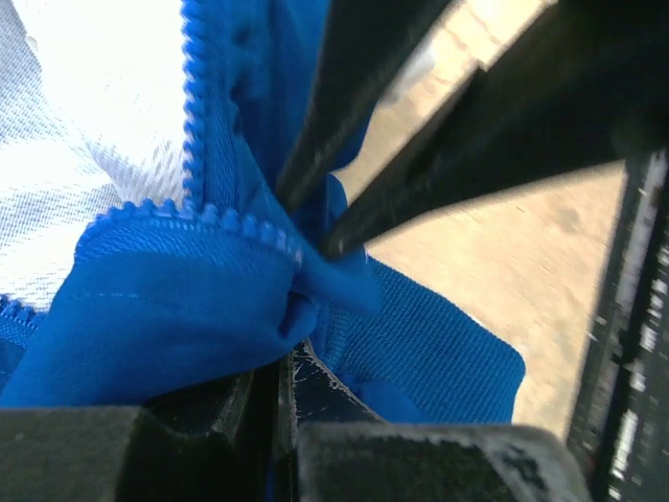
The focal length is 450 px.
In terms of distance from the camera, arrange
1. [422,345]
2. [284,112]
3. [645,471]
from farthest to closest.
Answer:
1. [645,471]
2. [422,345]
3. [284,112]

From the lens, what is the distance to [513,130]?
0.223 ft

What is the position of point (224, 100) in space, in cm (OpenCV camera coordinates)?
(-2.2, -3.0, 8.7)

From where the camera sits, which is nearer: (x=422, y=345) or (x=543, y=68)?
(x=543, y=68)

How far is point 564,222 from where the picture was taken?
0.689ft

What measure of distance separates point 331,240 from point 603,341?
0.15 metres

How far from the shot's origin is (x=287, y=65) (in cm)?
11.6

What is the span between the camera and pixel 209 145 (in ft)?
0.27

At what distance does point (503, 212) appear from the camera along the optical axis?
0.659ft

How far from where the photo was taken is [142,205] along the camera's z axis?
0.08m

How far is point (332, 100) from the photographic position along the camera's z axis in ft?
0.26

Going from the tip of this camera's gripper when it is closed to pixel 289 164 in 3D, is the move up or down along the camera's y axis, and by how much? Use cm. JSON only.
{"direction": "up", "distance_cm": 4.5}

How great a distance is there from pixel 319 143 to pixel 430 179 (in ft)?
0.07

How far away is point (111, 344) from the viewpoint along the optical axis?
0.07m

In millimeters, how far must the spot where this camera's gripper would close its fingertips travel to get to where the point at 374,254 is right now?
53

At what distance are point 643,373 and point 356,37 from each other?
199 millimetres

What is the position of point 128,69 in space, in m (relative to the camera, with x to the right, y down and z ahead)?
(-0.041, -0.036, 0.085)

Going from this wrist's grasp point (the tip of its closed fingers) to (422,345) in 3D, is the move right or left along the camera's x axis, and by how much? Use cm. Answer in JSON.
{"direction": "right", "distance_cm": 4.9}

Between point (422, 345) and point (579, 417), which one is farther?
point (579, 417)

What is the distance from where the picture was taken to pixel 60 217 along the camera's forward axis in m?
0.12

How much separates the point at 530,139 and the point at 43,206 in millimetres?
121

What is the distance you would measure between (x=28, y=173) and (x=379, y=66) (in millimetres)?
105

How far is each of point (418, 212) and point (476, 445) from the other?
0.199ft

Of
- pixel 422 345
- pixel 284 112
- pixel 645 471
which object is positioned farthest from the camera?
pixel 645 471

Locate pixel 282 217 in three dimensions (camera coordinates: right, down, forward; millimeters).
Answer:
(-11, -7, 94)

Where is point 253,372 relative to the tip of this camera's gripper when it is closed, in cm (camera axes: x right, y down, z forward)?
(0.3, -0.1, -5.3)

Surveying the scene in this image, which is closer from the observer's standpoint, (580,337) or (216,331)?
(216,331)
